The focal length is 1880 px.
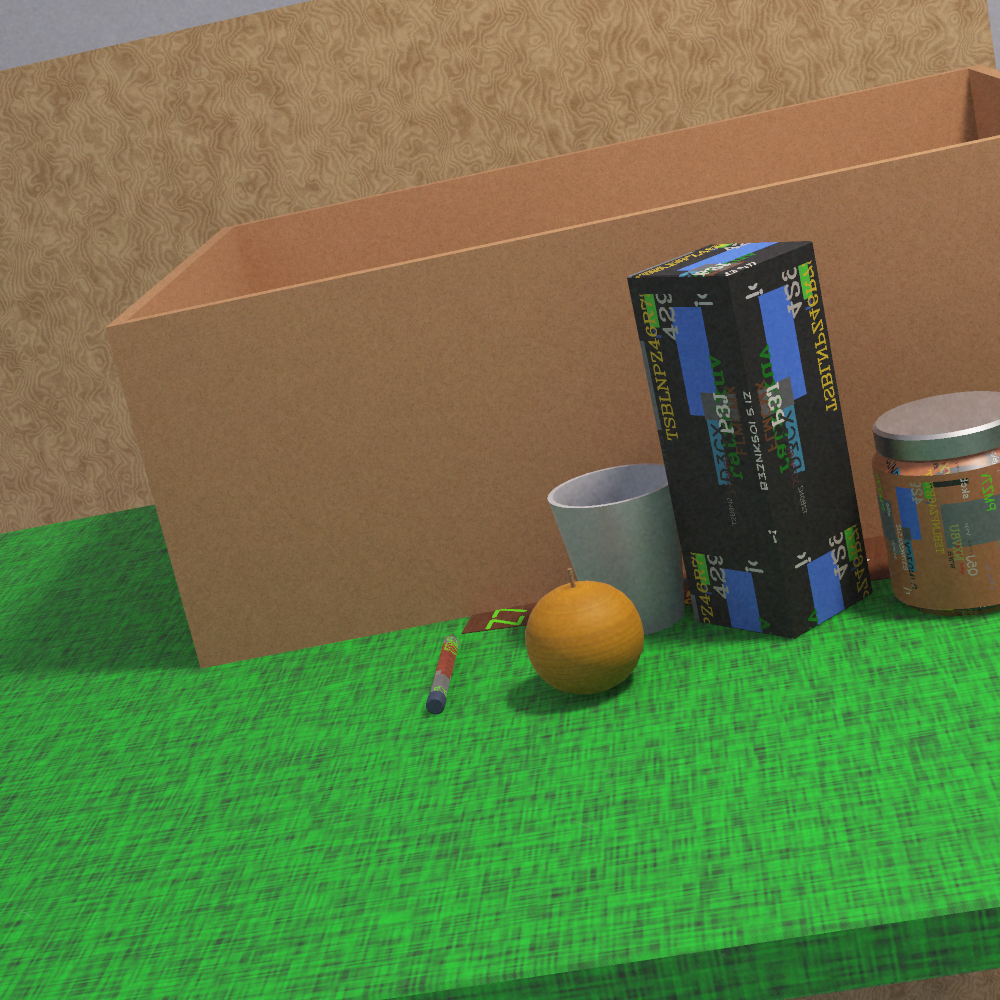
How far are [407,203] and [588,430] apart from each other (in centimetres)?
42.1

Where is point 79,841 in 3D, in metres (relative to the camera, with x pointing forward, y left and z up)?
(0.956, 0.213, -0.173)

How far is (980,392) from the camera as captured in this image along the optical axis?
101.5 centimetres

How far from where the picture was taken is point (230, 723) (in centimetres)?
106.9

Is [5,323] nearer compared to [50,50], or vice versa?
[5,323]

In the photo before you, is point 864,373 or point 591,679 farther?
point 864,373

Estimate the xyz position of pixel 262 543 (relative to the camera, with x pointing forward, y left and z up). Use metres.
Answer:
(1.146, 0.144, -0.026)

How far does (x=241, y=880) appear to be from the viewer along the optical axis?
2.864ft

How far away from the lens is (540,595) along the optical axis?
45.27 inches

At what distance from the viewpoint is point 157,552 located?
4.769ft

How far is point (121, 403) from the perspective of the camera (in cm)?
181.2

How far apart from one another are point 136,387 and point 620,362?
11.33 inches

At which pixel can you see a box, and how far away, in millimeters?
[752, 435], 976 millimeters

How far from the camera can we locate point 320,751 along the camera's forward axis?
39.40 inches

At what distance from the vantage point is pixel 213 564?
1.15m

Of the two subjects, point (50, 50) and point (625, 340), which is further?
point (50, 50)

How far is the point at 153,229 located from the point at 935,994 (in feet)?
3.59

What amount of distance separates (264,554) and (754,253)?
14.12 inches
